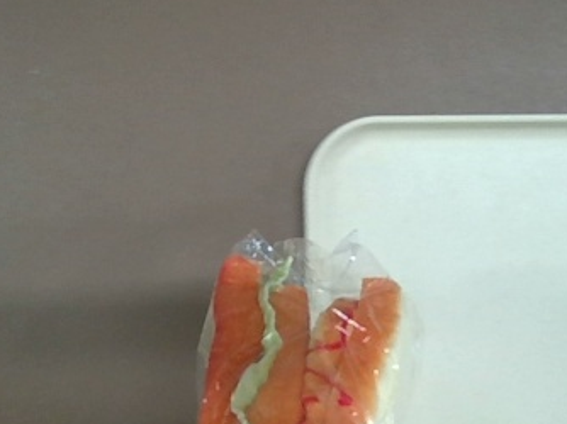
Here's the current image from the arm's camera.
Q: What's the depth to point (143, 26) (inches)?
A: 13.2
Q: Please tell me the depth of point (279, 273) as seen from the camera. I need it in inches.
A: 7.2
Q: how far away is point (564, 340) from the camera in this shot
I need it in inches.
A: 12.1
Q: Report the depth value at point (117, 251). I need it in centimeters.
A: 33.8
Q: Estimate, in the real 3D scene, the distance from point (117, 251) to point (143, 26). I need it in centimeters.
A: 11.0
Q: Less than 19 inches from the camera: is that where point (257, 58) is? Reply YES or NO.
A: YES
